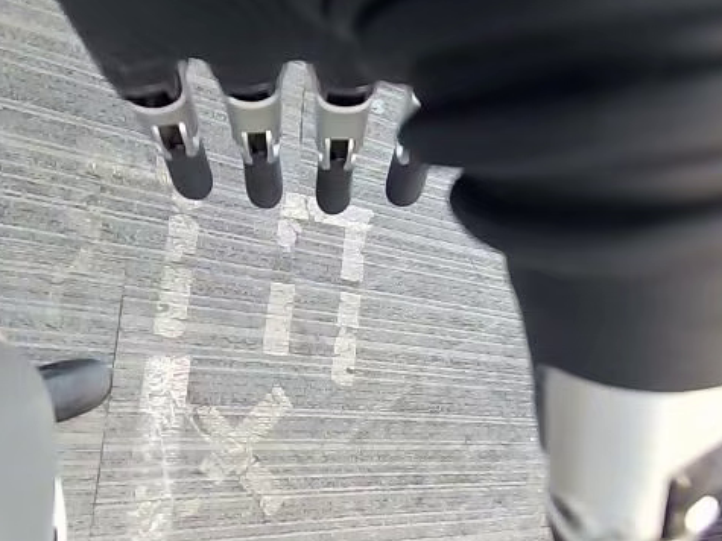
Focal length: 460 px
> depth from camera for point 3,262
56.4 centimeters.
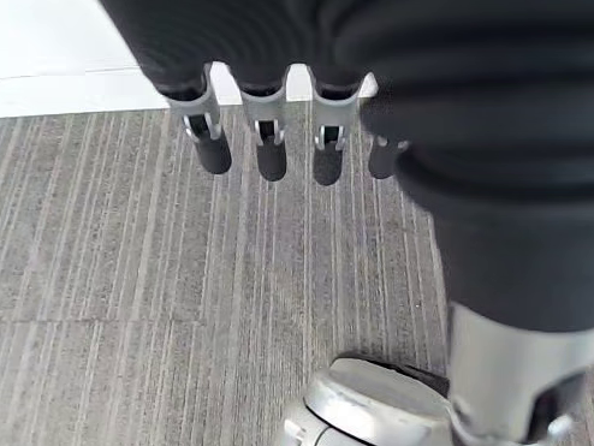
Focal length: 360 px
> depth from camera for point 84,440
53.0 centimeters.
